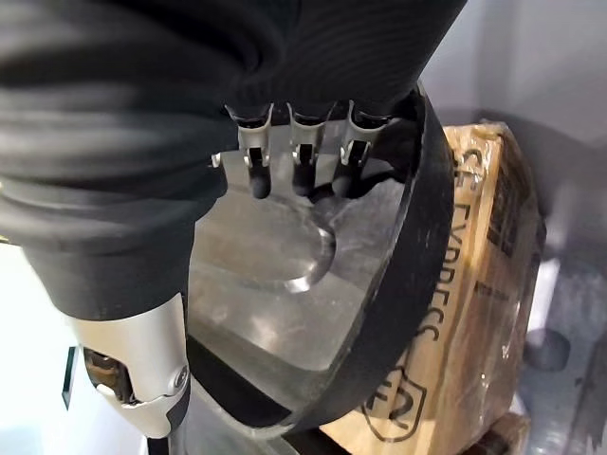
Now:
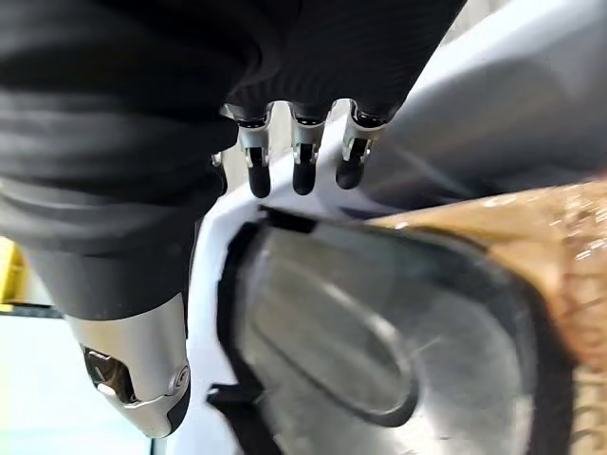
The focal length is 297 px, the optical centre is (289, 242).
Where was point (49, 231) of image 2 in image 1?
on the gripper
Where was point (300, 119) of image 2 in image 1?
on the gripper
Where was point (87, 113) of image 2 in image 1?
on the gripper
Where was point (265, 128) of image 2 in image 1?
on the gripper
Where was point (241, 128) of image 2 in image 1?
on the gripper
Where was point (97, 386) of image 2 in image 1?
on the gripper
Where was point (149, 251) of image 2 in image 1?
on the gripper
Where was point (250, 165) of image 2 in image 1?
on the gripper
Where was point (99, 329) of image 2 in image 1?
on the gripper
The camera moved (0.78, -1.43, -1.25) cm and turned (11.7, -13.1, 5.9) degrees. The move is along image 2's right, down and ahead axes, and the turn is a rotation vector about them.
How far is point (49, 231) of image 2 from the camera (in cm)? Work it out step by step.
In image 1: it moves with the camera, so can't triangulate
Estimated depth ≈ 5.0 cm
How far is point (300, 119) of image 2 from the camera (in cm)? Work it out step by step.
In image 1: it moves with the camera, so can't triangulate
Estimated depth ≈ 13.4 cm
